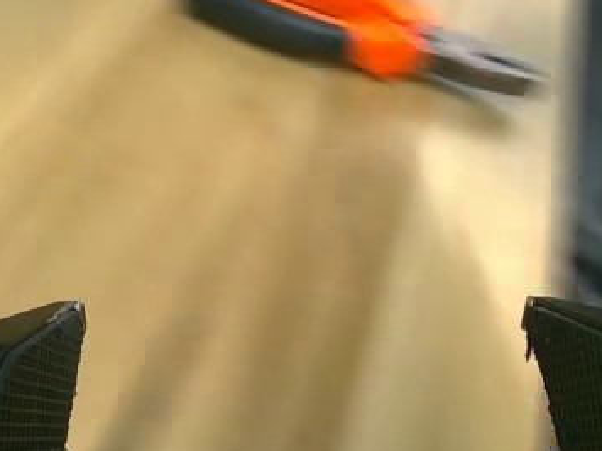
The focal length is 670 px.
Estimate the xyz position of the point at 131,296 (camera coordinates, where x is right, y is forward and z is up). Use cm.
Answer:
(-5.0, 19.3, -2.1)

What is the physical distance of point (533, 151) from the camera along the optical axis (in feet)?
0.923

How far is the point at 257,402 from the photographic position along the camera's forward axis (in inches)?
7.12

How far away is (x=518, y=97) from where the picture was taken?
30.2cm

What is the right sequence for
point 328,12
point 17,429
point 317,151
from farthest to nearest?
1. point 328,12
2. point 317,151
3. point 17,429

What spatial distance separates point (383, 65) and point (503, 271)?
103 millimetres

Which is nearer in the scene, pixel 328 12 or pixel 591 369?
pixel 591 369

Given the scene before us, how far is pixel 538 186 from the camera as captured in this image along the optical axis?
268 mm

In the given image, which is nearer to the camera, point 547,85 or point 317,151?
point 317,151

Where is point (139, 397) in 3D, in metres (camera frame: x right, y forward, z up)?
(-0.043, 0.173, -0.046)

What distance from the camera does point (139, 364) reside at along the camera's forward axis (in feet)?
0.588

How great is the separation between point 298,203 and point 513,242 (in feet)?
0.260

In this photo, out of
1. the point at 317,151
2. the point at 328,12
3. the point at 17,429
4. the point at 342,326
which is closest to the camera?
the point at 17,429

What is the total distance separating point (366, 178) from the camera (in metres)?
0.249

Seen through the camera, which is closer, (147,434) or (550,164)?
(147,434)

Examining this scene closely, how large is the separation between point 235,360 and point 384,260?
0.215 ft

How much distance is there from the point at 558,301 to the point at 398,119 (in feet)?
0.597

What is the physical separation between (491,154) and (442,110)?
0.092 ft

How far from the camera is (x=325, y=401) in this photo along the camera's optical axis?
0.611 feet

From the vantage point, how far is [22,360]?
75 mm

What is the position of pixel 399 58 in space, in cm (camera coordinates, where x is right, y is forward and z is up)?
(4.1, 28.4, 6.9)

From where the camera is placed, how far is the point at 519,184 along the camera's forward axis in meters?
0.267

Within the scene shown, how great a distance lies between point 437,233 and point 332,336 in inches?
2.45
